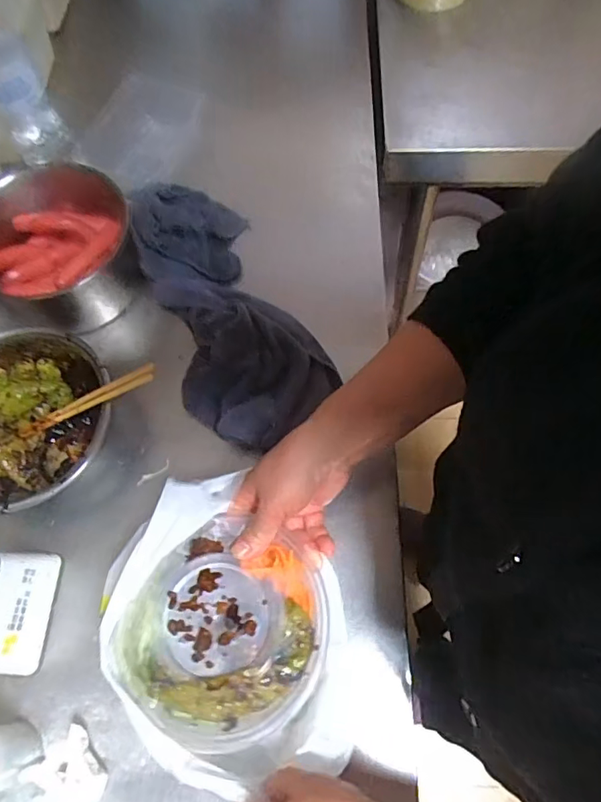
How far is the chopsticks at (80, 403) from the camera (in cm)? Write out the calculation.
Endpoints: (21, 436), (154, 370)
True size ≈ 14.2 cm
Size in pixels = √((154 - 21)² + (436 - 370)²) = 148 px
Focal length ≈ 520 px
Depth = focal length × true size / size in pixels = 520 × 14.2 / 148 = 49.9 cm
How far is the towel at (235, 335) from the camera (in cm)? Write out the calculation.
Endpoints: (137, 189), (286, 435)
True size ≈ 31.6 cm
Size in pixels = √((286 - 137)² + (435 - 189)²) = 288 px
Depth = focal length × true size / size in pixels = 520 × 31.6 / 288 = 57.1 cm
